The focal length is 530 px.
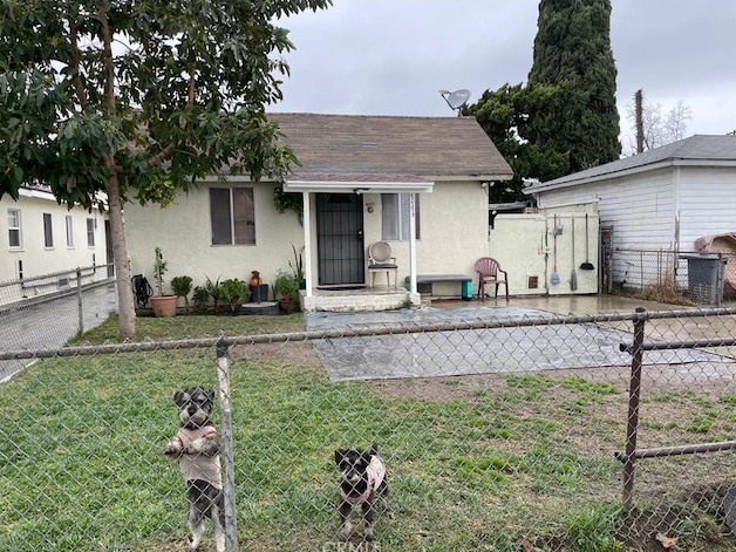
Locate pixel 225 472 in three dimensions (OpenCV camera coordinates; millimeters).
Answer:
(-636, 880, 2347)

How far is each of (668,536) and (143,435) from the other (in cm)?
333

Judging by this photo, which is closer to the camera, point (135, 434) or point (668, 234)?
point (135, 434)

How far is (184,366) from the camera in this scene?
592 cm

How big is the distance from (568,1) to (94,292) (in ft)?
75.4

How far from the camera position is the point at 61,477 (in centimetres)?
321

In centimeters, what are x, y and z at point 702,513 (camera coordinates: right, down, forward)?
(169, 121, 267)

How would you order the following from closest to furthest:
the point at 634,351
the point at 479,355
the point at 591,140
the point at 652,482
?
the point at 634,351 → the point at 652,482 → the point at 479,355 → the point at 591,140

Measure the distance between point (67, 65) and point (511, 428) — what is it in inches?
270

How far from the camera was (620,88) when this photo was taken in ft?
84.2

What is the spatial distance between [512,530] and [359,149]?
36.2ft

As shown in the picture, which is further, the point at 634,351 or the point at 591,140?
the point at 591,140

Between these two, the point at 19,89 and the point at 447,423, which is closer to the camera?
the point at 447,423

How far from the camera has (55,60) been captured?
661 cm

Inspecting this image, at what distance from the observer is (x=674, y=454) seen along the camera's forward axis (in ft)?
8.48

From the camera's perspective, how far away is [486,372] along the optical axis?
558 centimetres

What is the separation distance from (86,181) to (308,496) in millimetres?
5614

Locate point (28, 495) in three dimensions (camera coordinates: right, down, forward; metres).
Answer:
(-1.94, 1.25, 3.00)

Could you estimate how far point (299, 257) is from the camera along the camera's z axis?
11.4m

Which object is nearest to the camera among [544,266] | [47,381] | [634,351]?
[634,351]

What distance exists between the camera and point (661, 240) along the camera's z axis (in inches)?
476

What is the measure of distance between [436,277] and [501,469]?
8817mm

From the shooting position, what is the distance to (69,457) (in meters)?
3.47
